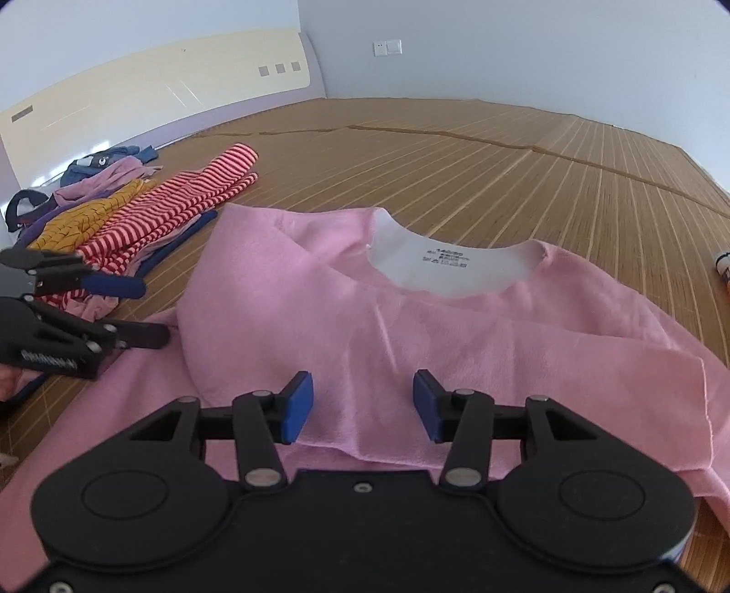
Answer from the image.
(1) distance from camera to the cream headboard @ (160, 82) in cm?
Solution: 107.0 cm
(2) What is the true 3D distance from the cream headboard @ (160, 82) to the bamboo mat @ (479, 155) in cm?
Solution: 146.5 cm
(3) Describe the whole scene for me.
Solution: A pink garment lies partly folded on a brown, striped mat-like surface, with black gripper parts with blue tips in front of it. Another dark gripper reaches in from the left, near a pile of clothes that includes a red and white striped piece and a yellow one. Behind them are a cream headboard-like panel and a plain pale wall with switches or sockets on it.
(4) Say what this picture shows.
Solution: Dark grippers with blue tips are close to a pink garment spread on a brown striped surface, with a pile of other clothes to the left.
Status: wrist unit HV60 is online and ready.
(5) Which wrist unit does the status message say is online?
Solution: The wrist unit that is online is HV60.
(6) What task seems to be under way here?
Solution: Folding clothes
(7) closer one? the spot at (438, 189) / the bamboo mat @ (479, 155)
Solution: the spot at (438, 189)
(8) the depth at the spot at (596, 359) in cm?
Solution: 15.5 cm
